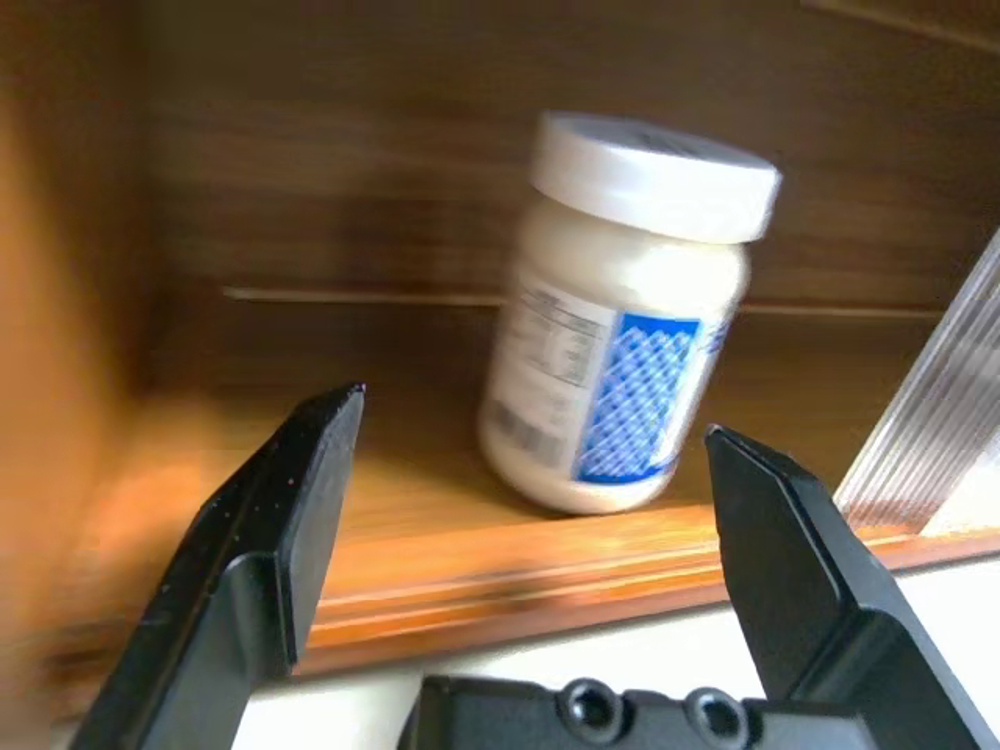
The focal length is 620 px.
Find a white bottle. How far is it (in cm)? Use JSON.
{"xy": [630, 269], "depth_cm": 14.0}
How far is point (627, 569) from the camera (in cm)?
15.6
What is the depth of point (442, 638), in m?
0.136
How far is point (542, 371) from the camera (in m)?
0.158
